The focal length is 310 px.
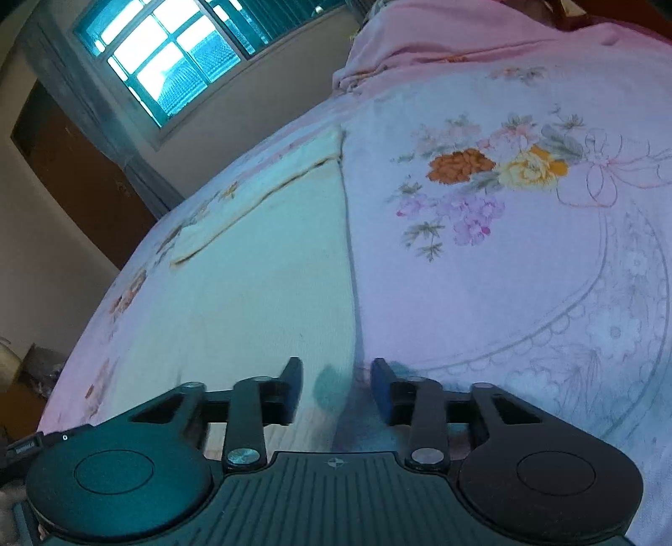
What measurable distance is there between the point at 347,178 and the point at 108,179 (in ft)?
8.095

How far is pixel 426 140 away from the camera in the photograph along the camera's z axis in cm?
35.4

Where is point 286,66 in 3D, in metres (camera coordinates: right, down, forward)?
(-0.305, -1.330, 1.510)

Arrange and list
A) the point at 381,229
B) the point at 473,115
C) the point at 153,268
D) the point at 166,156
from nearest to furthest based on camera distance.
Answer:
1. the point at 381,229
2. the point at 473,115
3. the point at 153,268
4. the point at 166,156

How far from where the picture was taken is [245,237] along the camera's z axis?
0.451 m

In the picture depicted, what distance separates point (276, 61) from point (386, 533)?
2050mm

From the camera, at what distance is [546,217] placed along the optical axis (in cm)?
16.7

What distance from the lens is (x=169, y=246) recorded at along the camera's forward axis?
79.2 cm

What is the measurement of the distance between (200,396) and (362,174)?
34.8 cm

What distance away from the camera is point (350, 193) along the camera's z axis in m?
0.356

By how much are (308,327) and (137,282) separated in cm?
80.3

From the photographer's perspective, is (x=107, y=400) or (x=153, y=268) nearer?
(x=107, y=400)

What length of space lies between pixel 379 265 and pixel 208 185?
1.110 meters

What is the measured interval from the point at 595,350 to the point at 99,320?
121.9 cm

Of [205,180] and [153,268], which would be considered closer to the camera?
[153,268]

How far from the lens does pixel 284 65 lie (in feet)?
4.945

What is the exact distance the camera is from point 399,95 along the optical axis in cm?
52.6

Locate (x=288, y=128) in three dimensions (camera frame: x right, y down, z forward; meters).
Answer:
(-0.165, -0.543, 0.951)

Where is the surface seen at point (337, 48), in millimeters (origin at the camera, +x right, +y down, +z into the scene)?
(3, -1408, 1440)

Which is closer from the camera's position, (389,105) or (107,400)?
(107,400)

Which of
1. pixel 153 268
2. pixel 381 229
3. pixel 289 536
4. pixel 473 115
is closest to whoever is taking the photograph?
pixel 289 536

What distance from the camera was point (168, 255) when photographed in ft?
2.395

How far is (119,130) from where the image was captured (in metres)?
1.595
